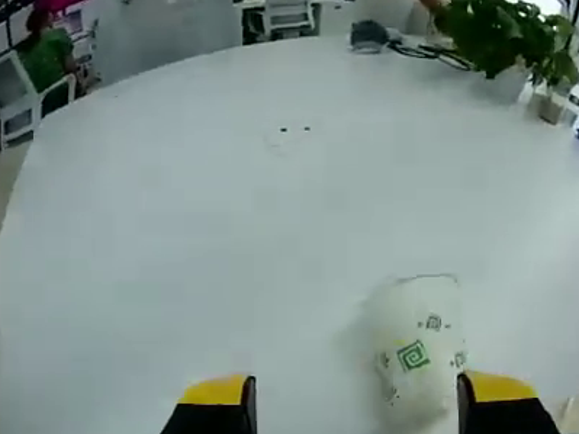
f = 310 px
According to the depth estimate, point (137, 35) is 695 mm from the camera.
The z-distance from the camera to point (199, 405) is 83 mm.
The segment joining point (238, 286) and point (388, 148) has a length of 275 mm.
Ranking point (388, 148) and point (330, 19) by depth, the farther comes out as point (330, 19).
